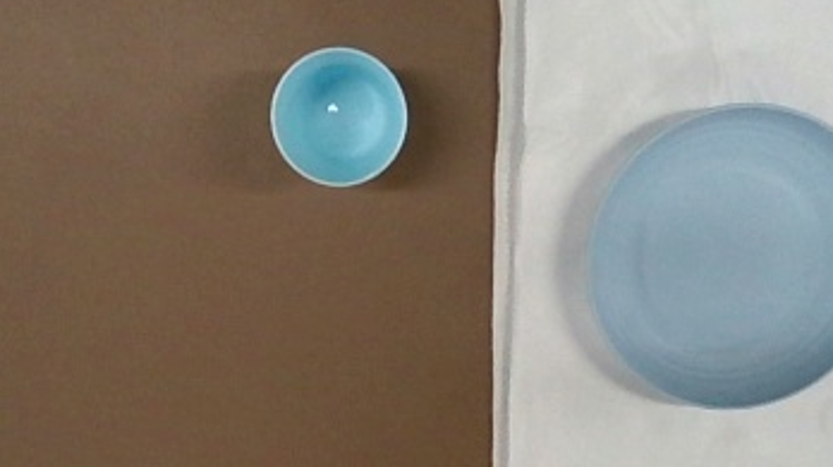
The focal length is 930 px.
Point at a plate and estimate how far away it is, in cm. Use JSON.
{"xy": [743, 240], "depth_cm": 60.6}
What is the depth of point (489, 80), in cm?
59.5
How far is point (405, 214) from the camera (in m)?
0.61
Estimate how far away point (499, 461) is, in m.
0.65
